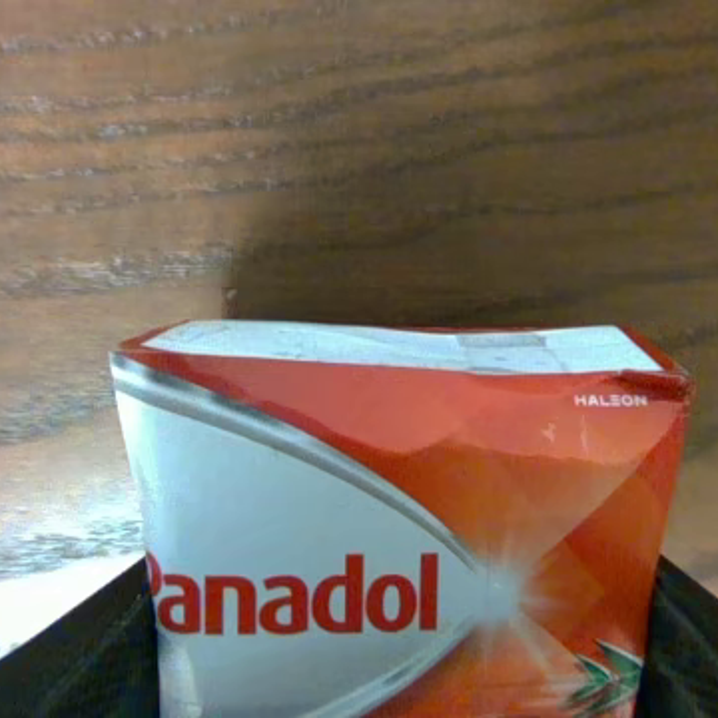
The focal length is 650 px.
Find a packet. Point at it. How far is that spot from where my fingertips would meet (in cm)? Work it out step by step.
Where the fingertips would meet: at (405, 593), depth ≈ 9.5 cm
Packet: at (405, 481), depth ≈ 7.1 cm
Forward = object depth - fingertip depth = 7.1 - 9.5 = -2.4 cm
Right of the fingertips ≈ 0.0 cm
Down from the fingertips ≈ -2.1 cm
Straight-line distance = √(forward² + right² + down²) = √((-2.4)² + 0.0² + (-2.1)²) = 3.2 cm
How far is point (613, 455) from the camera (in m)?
0.07
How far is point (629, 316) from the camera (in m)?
0.12
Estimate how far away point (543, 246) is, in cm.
11.6
